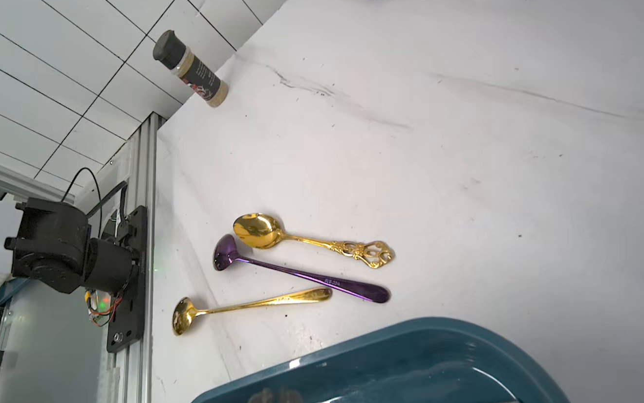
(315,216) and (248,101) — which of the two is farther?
(248,101)

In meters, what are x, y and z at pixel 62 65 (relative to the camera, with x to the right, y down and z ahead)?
(-0.418, -0.204, 0.485)

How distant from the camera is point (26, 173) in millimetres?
591

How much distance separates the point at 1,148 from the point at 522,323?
0.81 meters

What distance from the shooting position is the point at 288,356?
10.57 inches

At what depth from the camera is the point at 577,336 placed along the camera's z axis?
0.629 feet

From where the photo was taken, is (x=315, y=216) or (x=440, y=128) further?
(x=315, y=216)

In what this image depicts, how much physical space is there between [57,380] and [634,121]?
2.289ft

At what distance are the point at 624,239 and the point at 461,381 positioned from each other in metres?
0.11

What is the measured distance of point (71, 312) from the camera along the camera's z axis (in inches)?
19.43

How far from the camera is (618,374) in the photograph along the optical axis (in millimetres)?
179

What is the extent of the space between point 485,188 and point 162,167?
45.9 cm

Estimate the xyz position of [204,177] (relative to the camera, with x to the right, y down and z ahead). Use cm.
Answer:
(-16.4, -3.0, 43.5)

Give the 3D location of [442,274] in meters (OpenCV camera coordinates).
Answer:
(0.080, 0.048, 0.237)

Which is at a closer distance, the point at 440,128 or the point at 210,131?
the point at 440,128

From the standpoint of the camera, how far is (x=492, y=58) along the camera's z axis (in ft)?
0.93

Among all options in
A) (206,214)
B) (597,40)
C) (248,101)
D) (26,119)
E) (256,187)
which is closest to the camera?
(597,40)

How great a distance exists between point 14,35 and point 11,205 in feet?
0.92

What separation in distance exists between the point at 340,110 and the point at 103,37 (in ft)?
1.34

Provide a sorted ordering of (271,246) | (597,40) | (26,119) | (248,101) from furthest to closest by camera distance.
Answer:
1. (26,119)
2. (248,101)
3. (271,246)
4. (597,40)

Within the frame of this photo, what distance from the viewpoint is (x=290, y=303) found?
287 millimetres

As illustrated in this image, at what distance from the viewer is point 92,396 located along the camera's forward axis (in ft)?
1.26

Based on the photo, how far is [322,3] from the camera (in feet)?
1.44
